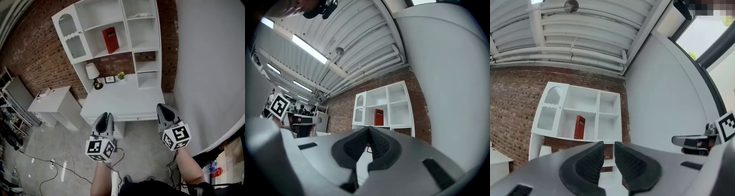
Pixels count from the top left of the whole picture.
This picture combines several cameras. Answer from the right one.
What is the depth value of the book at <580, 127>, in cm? It's roughly 74.5 centimetres from the lens.
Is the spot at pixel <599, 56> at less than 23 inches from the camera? no
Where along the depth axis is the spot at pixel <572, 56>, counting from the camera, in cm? About 119.9 centimetres from the camera.
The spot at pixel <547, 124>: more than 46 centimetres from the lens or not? yes
